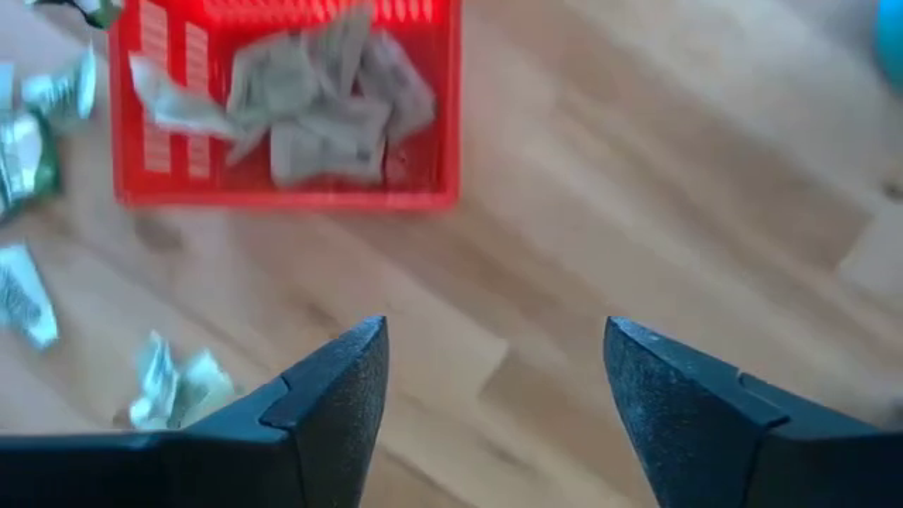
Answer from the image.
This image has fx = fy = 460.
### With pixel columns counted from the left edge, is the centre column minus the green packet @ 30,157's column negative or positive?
positive

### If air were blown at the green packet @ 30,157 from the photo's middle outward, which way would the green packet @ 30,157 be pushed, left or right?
left

